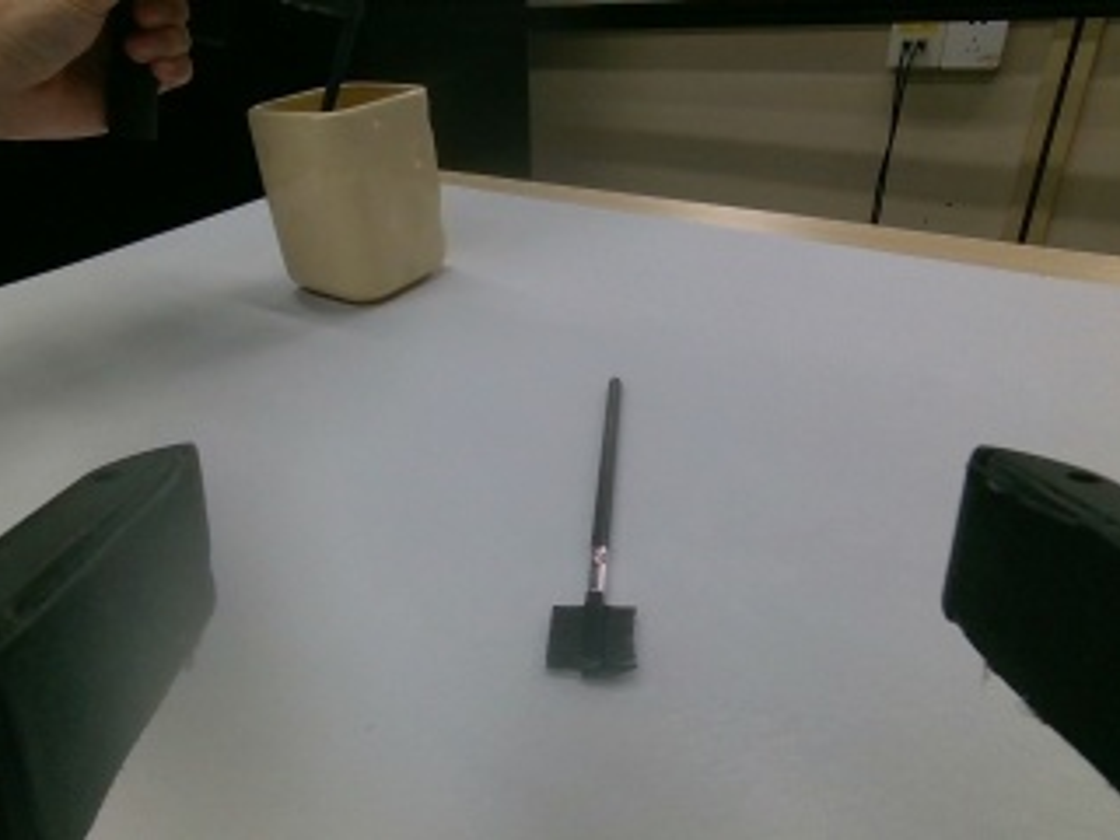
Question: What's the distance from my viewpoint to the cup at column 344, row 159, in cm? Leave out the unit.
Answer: 40

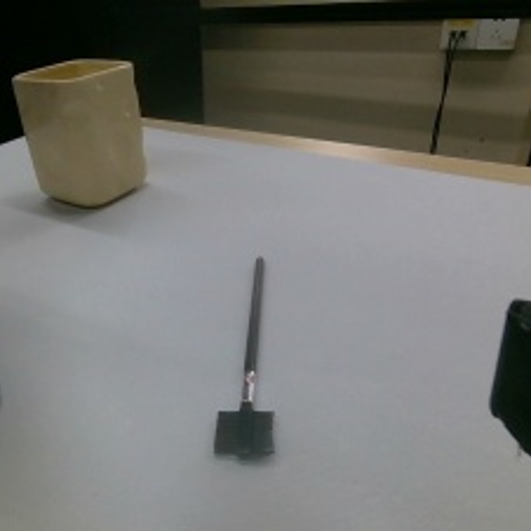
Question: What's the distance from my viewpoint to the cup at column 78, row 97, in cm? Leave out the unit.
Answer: 40

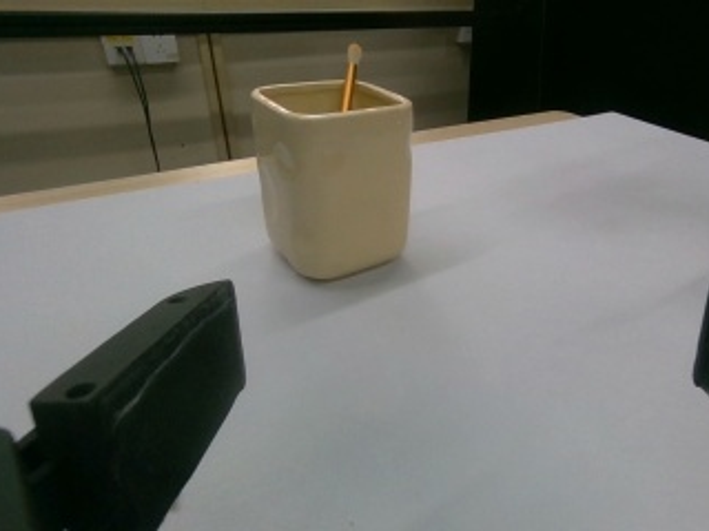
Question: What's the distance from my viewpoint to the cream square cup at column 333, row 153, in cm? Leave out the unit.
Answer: 27

